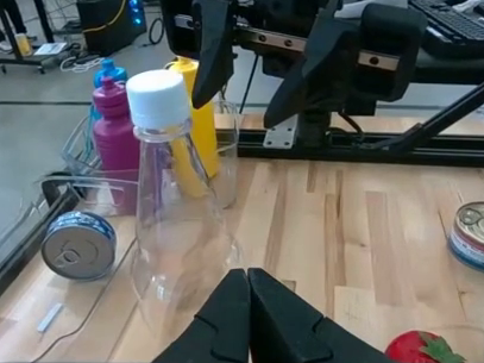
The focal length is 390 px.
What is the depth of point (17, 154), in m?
2.694
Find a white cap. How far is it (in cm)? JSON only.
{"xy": [157, 96], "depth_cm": 19.5}
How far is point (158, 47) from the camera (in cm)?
442.4
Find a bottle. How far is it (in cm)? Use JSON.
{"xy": [118, 145], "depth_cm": 51.8}
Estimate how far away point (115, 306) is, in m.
0.454
